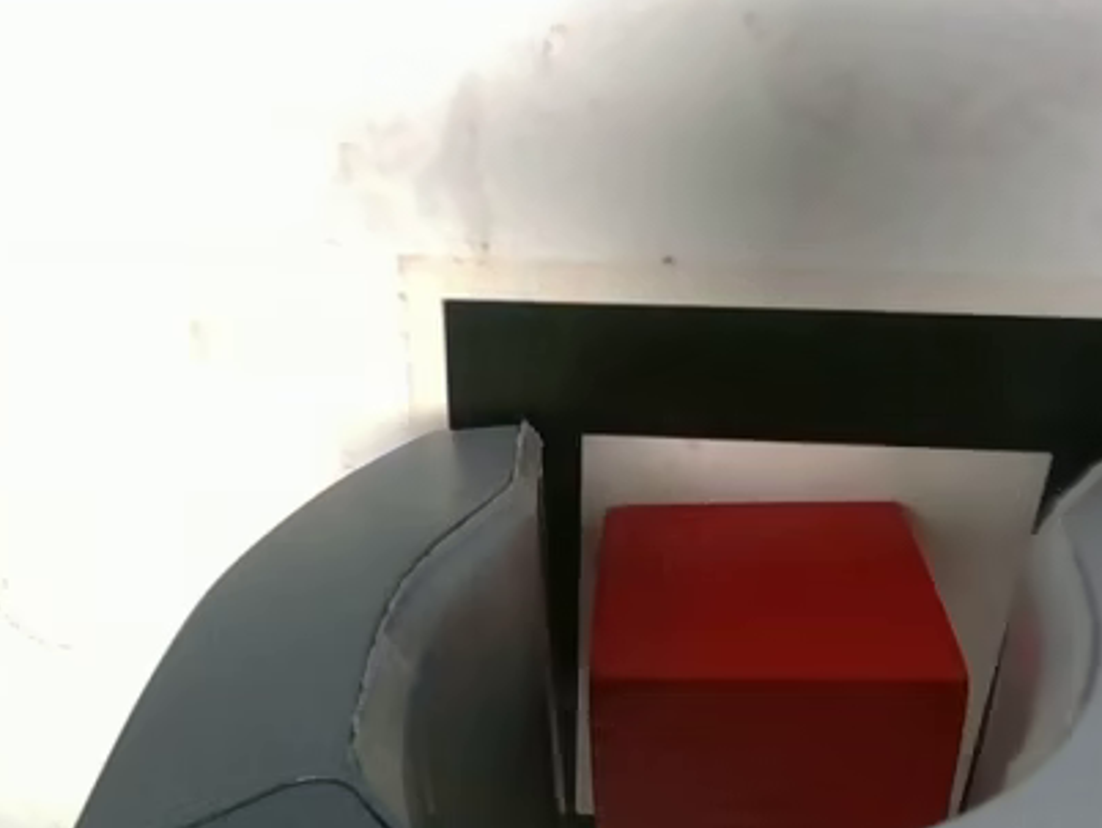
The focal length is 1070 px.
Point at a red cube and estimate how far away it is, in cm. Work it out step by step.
Position in the image: (774, 656)
Opposite edges: (590, 679), (966, 679)
Span in the image = 966 − 590 = 376 px
Real span ≈ 3.9 cm
Depth = focal length × real span / span in the image = 1070 × 3.9 / 376 = 11.1 cm
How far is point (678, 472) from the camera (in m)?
0.15
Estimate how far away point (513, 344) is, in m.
0.14
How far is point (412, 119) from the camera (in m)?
0.13
